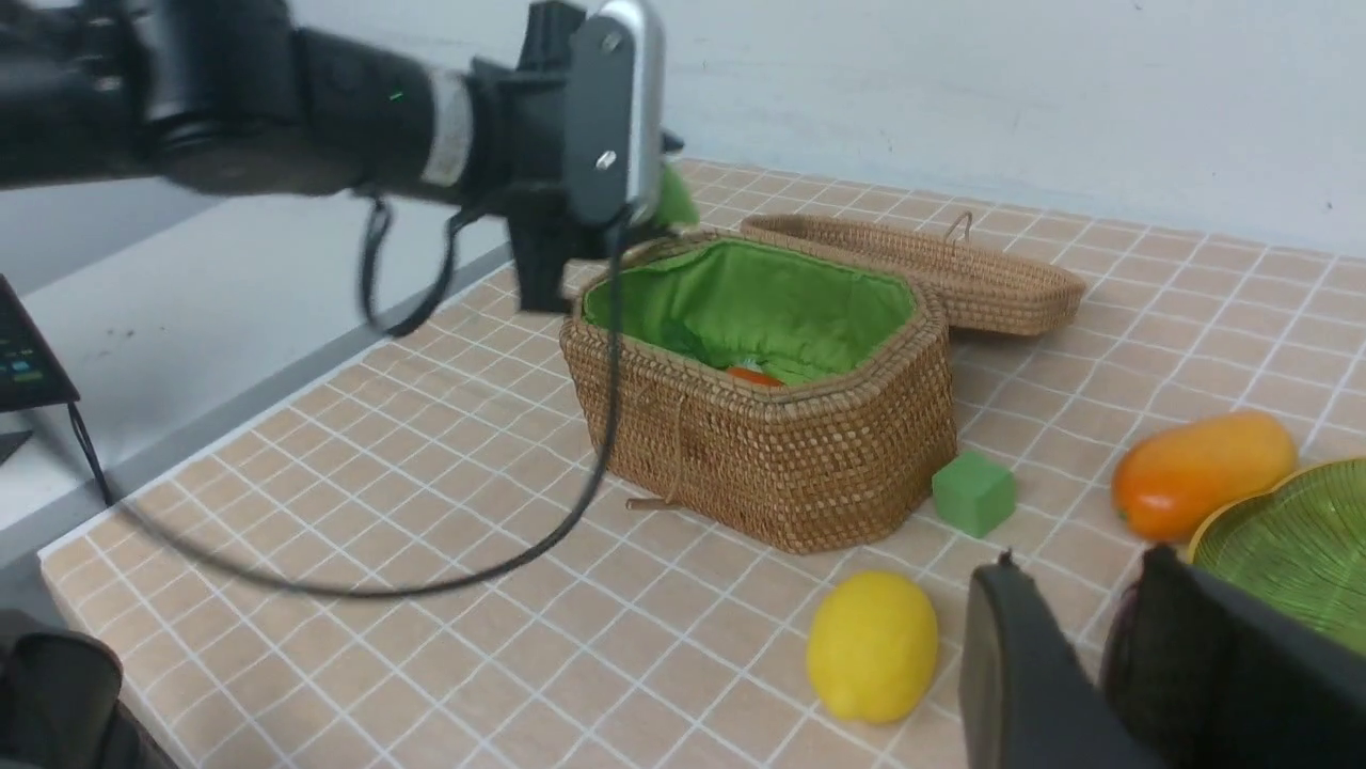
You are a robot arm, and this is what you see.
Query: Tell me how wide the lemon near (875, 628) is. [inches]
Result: around 2.6 in
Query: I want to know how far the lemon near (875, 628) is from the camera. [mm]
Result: around 495 mm
